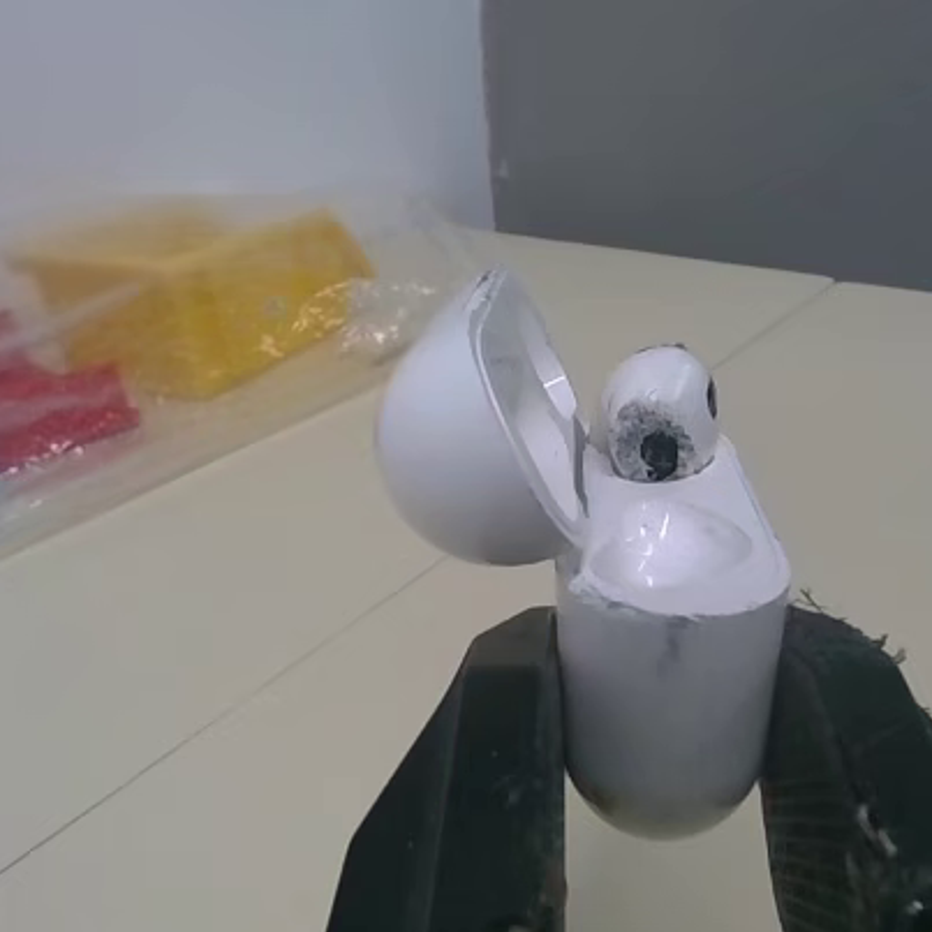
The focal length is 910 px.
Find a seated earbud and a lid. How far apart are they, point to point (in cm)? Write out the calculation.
Seated earbud: pixel (657, 426), depth ≈ 7.9 cm
Lid: pixel (482, 438), depth ≈ 7.2 cm
Difference in the image plane ≈ 1.5 cm
Depth difference = 7.9 − 7.2 = 0.7 cm
Distance = √(difference in the image plane² + depth difference²) = √(1.5² + 0.7²) = 1.7 cm
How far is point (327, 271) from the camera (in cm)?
54.0
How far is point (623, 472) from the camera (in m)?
0.08
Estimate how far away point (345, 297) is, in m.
0.55
